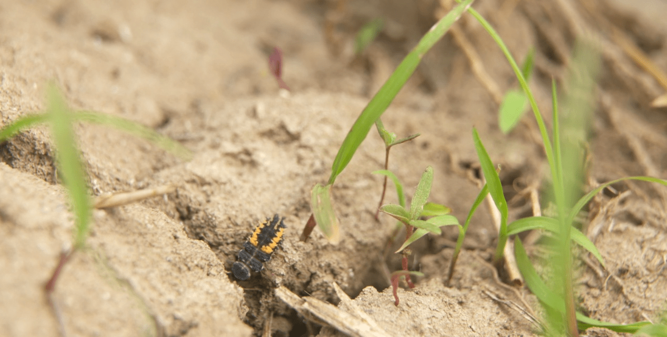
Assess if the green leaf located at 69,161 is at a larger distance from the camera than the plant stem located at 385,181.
No
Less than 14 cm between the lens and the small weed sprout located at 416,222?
Yes
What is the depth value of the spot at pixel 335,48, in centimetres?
That's 13.2 cm.
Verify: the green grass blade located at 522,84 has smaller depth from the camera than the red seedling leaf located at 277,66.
Yes
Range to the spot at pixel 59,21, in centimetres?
That's 11.1 cm.
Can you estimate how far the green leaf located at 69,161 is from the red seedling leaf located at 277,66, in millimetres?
Just about 51 mm.
